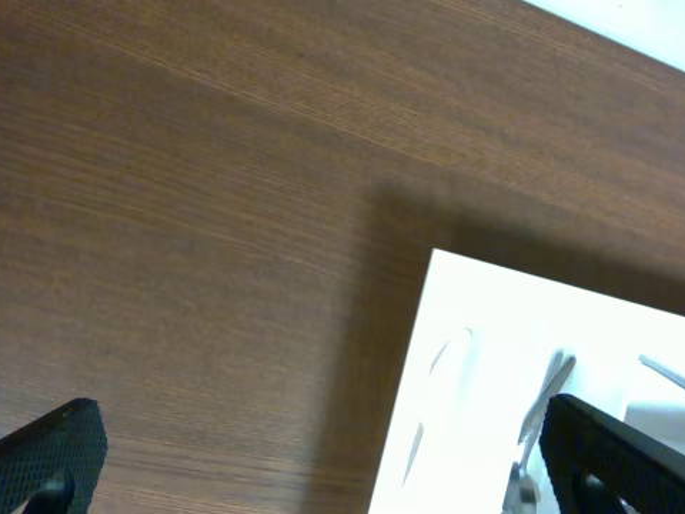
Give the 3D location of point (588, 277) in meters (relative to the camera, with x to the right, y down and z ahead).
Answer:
(0.206, 0.017, 0.393)

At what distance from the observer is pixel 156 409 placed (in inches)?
12.35

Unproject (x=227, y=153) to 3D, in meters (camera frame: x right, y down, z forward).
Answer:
(-0.081, -0.073, 0.323)

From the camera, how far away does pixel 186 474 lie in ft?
1.047

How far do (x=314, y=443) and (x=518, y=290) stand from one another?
7.20 inches

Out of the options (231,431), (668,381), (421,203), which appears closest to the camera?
(231,431)

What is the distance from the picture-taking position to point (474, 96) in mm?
366

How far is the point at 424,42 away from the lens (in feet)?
1.167

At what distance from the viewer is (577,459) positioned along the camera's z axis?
85mm

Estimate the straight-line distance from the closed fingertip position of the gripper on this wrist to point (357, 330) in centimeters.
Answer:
25.3

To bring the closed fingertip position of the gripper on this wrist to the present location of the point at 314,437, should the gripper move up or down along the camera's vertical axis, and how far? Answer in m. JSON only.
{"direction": "down", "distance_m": 0.099}

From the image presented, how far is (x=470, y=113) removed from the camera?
36.6 cm

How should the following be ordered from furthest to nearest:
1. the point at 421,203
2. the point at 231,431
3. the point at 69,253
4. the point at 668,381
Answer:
the point at 668,381
the point at 421,203
the point at 231,431
the point at 69,253

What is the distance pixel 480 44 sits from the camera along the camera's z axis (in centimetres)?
36.7

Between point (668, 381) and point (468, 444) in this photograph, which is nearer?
point (468, 444)

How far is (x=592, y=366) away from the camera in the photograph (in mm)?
387

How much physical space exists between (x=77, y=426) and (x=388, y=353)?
0.932 feet

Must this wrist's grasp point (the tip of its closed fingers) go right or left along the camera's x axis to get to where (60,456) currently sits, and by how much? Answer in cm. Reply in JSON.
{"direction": "left", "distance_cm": 4.5}

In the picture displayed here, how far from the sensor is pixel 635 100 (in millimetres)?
402

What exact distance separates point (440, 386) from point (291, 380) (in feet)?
0.374

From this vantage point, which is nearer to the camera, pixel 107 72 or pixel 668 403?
pixel 107 72

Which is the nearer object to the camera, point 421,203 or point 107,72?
point 107,72

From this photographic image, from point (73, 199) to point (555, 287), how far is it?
33.3cm

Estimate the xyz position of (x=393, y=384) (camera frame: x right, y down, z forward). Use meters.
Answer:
(0.038, 0.097, 0.354)

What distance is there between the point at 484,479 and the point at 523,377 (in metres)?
0.086

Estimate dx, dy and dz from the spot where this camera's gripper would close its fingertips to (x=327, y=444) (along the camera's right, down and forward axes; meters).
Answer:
(-0.007, 0.105, 0.248)

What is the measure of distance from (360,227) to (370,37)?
0.466ft
